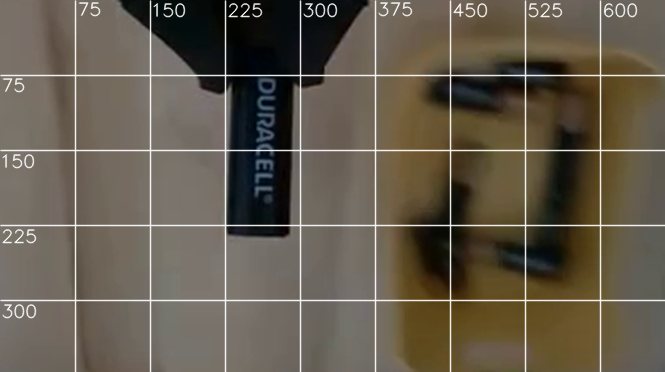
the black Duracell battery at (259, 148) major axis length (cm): 3
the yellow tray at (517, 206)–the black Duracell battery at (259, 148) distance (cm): 23
